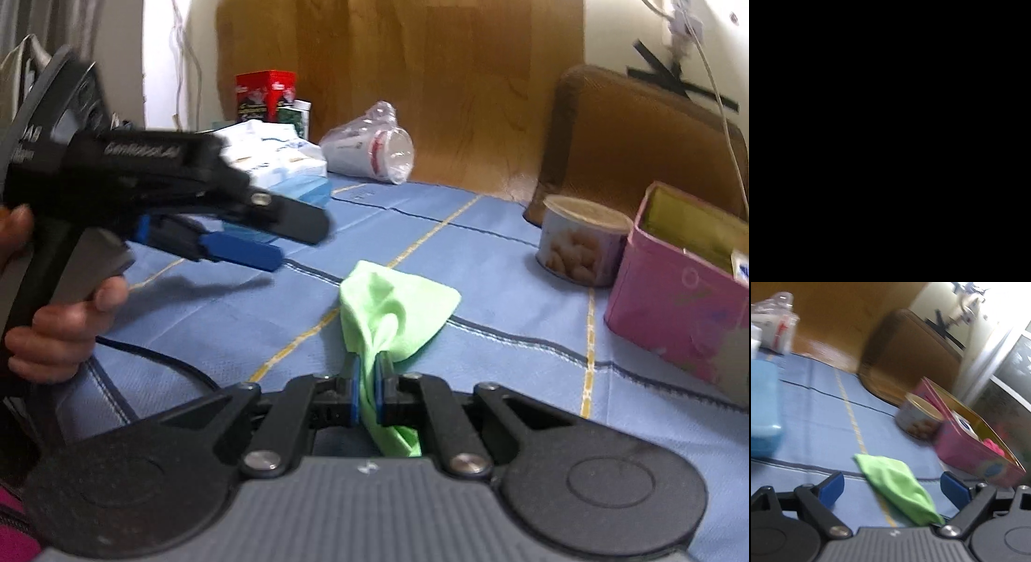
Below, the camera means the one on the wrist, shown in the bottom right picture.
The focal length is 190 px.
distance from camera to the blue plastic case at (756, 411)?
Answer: about 126 millimetres
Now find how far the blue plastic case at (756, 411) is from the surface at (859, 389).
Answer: about 279 millimetres
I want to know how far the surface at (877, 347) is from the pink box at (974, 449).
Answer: about 373 millimetres
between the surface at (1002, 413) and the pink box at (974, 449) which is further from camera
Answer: the surface at (1002, 413)
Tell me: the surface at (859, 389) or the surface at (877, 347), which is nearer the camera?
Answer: the surface at (859, 389)
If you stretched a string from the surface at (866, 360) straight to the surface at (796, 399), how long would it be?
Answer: about 322 millimetres
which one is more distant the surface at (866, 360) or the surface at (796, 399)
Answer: the surface at (866, 360)
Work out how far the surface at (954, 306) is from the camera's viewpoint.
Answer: about 521 millimetres
